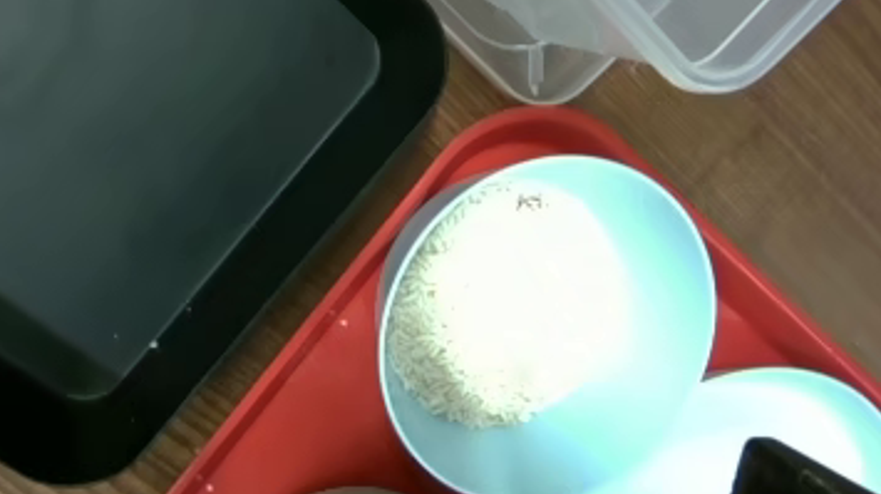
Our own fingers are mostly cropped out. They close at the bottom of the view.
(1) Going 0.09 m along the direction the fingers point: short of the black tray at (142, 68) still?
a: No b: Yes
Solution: b: Yes
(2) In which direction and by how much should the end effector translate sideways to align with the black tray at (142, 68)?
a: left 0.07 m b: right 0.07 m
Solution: a: left 0.07 m
